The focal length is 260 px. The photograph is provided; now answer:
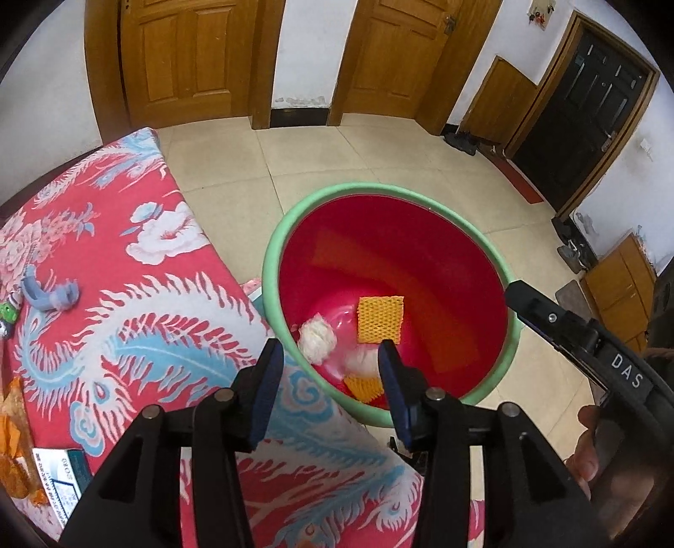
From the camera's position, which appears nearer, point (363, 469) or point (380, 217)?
point (363, 469)

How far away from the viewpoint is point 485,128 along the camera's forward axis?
1.706 meters

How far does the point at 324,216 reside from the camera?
0.259 metres

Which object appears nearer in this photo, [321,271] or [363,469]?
[363,469]

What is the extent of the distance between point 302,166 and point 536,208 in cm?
183.1

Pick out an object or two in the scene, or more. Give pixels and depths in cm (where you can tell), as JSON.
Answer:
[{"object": "grey-blue toy", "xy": [51, 295]}, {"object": "crumpled paper ball", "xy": [317, 339], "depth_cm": 38.2}, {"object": "red patterned cloth", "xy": [127, 295], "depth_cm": 13.4}, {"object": "small box", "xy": [59, 476]}]

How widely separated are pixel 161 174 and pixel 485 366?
1.179 feet

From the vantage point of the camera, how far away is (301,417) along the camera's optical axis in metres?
0.122

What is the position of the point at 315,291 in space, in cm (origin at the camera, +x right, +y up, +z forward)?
(-2.7, -1.9, 37.6)

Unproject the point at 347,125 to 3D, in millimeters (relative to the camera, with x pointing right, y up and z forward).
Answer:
(86, 977, 1443)

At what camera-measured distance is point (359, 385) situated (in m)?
0.380

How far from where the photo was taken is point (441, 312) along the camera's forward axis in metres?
0.348

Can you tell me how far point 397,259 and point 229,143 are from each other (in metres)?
1.206

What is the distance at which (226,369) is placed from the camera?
128mm

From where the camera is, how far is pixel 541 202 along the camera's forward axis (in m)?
1.681

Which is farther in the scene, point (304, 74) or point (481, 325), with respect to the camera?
point (304, 74)

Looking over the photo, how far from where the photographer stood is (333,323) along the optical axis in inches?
16.85

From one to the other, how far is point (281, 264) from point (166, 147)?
138.9 cm
